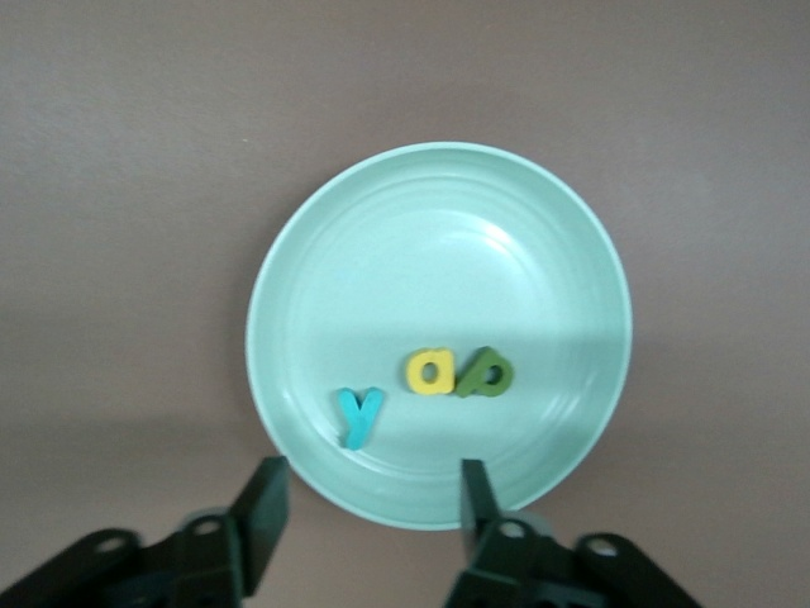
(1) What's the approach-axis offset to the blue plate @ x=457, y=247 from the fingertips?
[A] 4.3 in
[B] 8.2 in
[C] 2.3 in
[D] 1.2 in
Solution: [A]
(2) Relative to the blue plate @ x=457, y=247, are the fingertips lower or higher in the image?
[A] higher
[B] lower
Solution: [B]
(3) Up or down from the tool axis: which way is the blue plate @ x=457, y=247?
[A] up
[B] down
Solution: [A]
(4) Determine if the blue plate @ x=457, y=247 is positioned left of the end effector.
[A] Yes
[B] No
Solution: [B]
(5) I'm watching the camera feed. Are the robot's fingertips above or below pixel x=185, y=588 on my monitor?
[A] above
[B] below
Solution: [A]
